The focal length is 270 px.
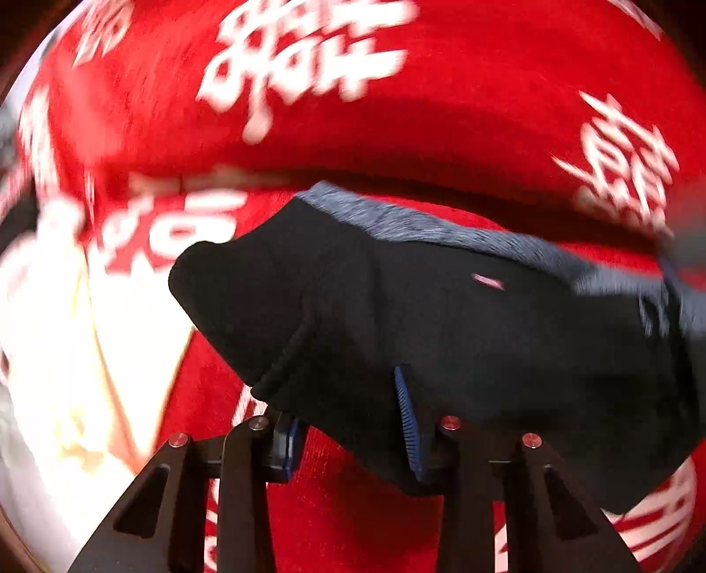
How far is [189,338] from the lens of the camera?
0.18 metres

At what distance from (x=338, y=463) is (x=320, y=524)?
0.04 m

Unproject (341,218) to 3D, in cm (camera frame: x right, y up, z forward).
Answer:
(-1.1, 5.9, 19.2)

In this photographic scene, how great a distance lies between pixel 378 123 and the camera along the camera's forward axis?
0.18 m

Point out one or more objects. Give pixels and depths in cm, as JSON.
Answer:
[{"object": "grey-blue waistband", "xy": [397, 221], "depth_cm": 18.7}, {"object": "small pinkish tag", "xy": [488, 281], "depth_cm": 16.9}, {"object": "black pants", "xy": [441, 318], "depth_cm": 15.7}, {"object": "red cloth", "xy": [441, 110], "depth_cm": 16.4}]

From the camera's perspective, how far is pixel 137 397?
0.494 ft

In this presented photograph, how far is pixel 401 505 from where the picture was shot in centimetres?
11.4

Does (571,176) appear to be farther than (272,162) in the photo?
No

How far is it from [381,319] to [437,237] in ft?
0.24

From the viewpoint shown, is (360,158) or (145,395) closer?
(145,395)

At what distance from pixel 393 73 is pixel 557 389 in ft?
0.83

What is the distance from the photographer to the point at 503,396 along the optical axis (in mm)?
133

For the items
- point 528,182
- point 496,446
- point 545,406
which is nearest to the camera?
point 496,446

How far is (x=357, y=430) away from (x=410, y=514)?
69 mm

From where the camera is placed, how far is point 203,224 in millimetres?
262

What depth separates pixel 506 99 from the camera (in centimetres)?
14.6

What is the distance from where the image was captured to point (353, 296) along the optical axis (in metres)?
0.16

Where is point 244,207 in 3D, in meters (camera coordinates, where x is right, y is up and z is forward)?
(-0.123, 0.103, 0.270)
